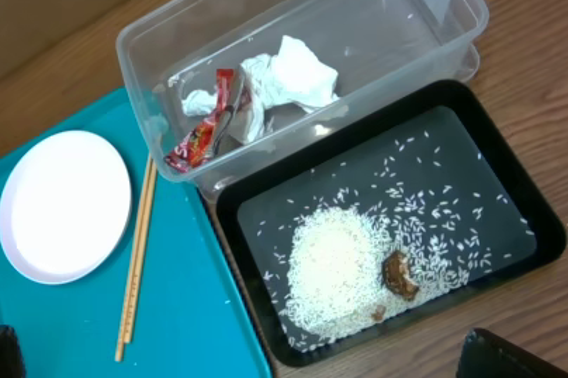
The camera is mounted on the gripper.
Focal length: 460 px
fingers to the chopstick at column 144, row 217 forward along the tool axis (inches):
15.4
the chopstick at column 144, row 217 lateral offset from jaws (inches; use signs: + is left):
4.4
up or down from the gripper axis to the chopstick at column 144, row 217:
down
